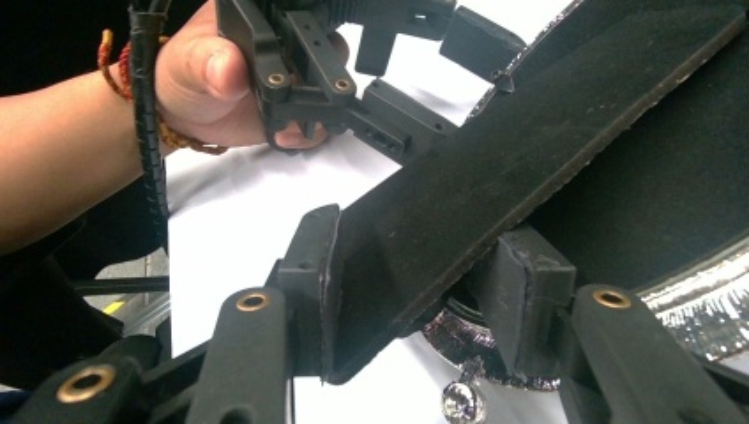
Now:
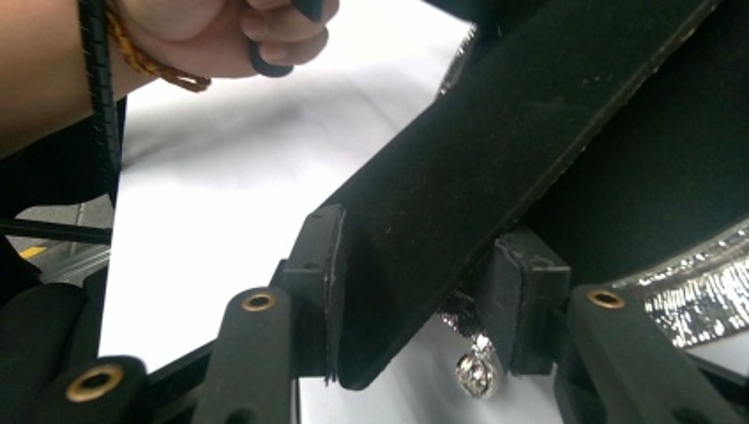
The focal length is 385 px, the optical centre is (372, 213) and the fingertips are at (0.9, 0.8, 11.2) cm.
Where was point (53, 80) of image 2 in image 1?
[105, 163]
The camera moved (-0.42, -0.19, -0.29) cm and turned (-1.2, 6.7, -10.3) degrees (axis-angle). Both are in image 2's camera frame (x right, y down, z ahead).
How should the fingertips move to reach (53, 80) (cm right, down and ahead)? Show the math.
In image 1: (105, 163)
Lens distortion: too large to triangulate
Depth by eye ≈ 21.2 cm
Right of the camera ≈ -17.8 cm
Down from the camera ≈ -7.4 cm
Offset = (right, down, depth) - fingertips = (-17.8, -7.4, 21.2) - (0.9, 0.8, 11.2) = (-18.7, -8.2, 10.0) cm
Would closing now pinch that exact spot? no
